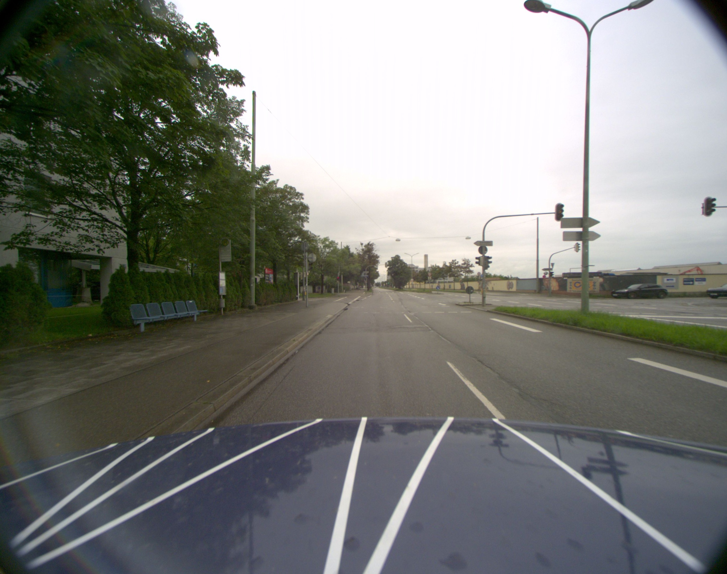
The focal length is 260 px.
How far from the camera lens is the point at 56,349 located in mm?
5600

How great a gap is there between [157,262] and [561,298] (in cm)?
4382

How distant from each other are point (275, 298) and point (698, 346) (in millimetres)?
18328

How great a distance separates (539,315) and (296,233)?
52.5 ft

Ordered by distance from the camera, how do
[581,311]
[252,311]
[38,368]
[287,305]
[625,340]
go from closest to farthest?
1. [38,368]
2. [625,340]
3. [581,311]
4. [252,311]
5. [287,305]

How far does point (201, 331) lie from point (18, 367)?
13.4 feet

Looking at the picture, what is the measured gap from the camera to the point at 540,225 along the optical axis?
37908mm

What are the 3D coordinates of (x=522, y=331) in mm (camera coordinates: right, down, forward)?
(5032, 1345, 8171)

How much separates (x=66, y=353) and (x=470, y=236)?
4054cm

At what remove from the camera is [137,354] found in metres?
5.70

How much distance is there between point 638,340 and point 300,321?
1080 centimetres

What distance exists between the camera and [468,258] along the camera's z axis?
2021 inches

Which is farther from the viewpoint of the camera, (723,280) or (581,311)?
(723,280)

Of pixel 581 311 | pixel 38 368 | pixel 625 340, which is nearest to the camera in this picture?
pixel 38 368

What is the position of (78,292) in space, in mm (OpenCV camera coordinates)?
(-20035, 153, 17873)

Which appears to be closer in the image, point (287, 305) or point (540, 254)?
point (287, 305)

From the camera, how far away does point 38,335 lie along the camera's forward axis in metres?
5.26

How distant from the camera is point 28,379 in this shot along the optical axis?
4195mm

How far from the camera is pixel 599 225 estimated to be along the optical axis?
8436mm

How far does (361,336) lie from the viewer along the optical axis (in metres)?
8.36

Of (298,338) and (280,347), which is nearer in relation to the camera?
(280,347)

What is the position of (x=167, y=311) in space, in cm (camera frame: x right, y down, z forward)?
(-653, 72, 846)

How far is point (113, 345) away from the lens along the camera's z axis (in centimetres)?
642
